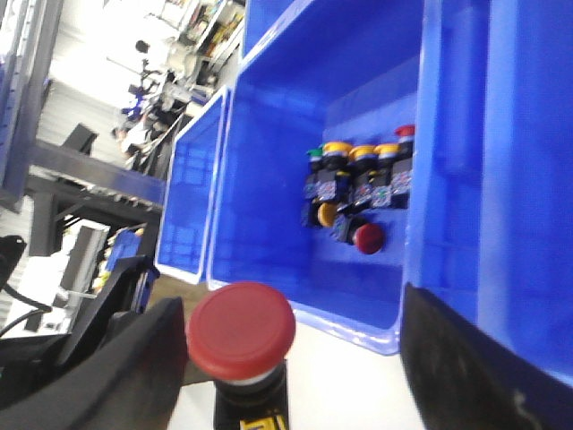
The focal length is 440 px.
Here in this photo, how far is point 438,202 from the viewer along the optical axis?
0.851 ft

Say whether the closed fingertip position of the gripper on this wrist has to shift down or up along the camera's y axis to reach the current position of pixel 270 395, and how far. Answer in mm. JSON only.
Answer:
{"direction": "down", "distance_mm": 34}

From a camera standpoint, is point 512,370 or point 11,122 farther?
point 11,122

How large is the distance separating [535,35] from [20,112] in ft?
3.246

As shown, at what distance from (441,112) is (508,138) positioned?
0.069 metres

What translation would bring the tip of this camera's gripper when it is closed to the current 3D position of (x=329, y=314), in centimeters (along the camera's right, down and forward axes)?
(2.9, 4.9, 20.7)

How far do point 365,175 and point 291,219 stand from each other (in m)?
0.173

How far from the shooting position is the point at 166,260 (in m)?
1.023

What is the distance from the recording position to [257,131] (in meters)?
0.676

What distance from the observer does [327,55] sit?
23.08 inches

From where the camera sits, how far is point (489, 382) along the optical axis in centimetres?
7.3

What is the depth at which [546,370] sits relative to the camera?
0.621ft

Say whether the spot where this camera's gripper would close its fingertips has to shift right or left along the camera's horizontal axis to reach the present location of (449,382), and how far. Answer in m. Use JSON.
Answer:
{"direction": "right", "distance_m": 0.031}

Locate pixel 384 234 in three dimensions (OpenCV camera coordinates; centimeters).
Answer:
(11.3, 3.4, 52.5)

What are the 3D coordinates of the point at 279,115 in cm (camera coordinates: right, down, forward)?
(-1.6, -14.4, 69.7)

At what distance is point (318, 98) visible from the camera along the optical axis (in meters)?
0.700

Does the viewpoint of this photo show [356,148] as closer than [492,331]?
No

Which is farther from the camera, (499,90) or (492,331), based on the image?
(499,90)

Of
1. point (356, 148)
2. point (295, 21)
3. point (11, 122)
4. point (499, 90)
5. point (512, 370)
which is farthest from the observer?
point (11, 122)

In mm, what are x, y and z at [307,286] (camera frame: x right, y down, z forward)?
(26, 121, 658)

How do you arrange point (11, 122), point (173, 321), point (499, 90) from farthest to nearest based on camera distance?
point (11, 122)
point (499, 90)
point (173, 321)

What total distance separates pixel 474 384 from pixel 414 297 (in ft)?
0.104

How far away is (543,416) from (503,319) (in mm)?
135

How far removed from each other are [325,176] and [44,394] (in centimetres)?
52.4

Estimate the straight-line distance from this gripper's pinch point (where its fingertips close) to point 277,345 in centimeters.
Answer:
1.9

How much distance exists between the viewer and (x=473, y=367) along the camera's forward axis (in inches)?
3.08

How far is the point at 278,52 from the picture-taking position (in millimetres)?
596
